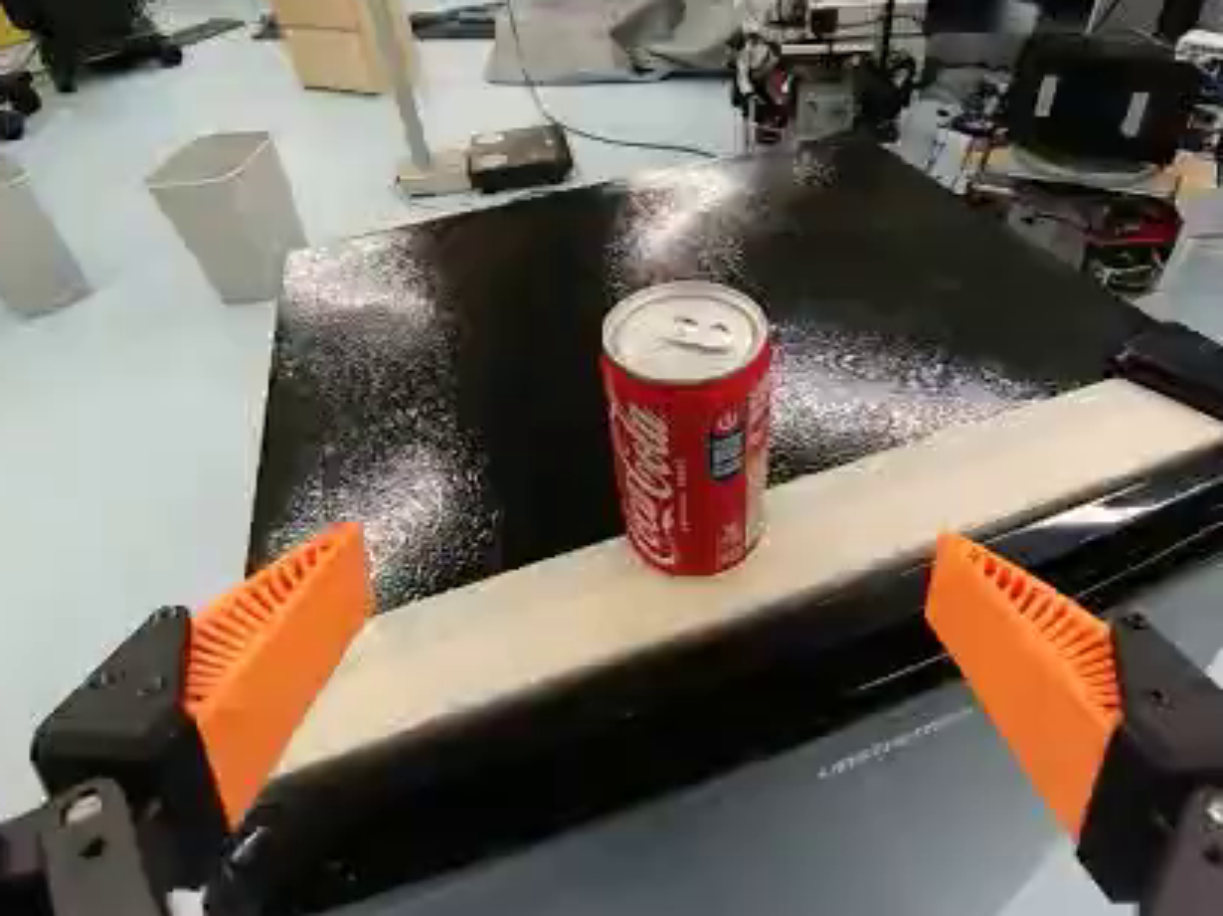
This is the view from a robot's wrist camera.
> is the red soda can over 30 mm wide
Yes.
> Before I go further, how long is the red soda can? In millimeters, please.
112
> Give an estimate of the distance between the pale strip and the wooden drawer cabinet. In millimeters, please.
3629
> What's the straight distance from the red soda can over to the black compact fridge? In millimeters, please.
207
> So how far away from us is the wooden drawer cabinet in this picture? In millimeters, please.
3167
